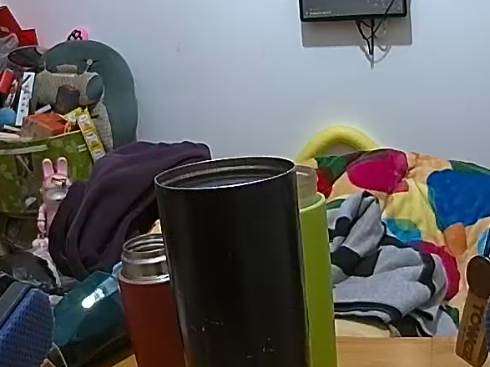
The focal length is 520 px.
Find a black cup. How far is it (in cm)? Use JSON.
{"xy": [243, 335], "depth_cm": 21.1}
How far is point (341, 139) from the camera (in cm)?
200.3
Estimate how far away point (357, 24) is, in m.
1.90
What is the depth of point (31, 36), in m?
2.23
